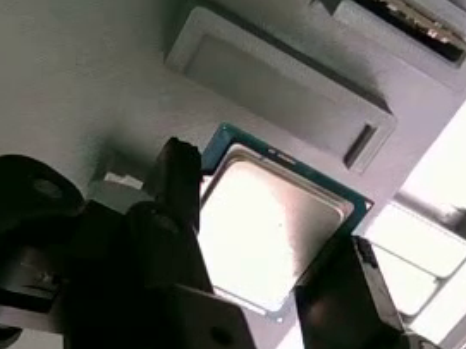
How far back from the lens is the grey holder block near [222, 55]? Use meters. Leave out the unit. 0.163
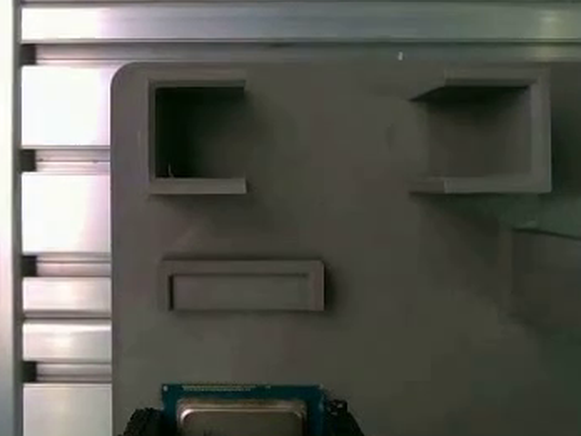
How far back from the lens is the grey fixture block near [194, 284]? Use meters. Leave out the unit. 0.231
